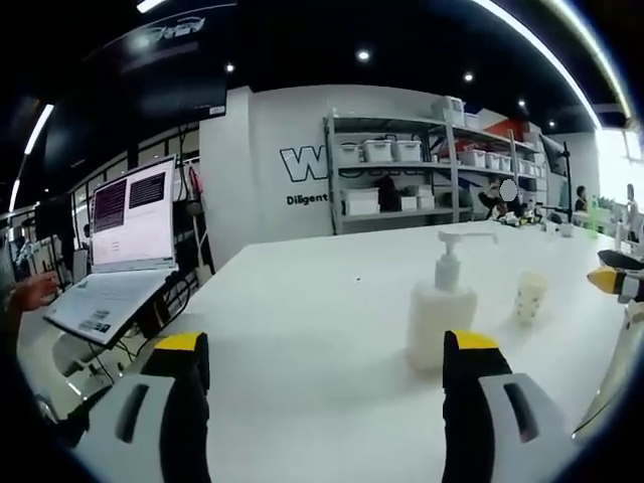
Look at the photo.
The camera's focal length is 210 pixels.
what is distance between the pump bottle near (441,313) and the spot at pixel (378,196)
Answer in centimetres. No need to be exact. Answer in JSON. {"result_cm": 270}
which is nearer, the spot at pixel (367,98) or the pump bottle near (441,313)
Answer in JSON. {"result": "pump bottle near (441,313)"}
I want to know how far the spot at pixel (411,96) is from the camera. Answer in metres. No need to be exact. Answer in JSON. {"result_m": 2.74}
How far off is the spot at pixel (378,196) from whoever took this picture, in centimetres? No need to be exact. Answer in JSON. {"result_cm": 276}
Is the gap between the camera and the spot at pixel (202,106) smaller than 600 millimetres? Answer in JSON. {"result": true}
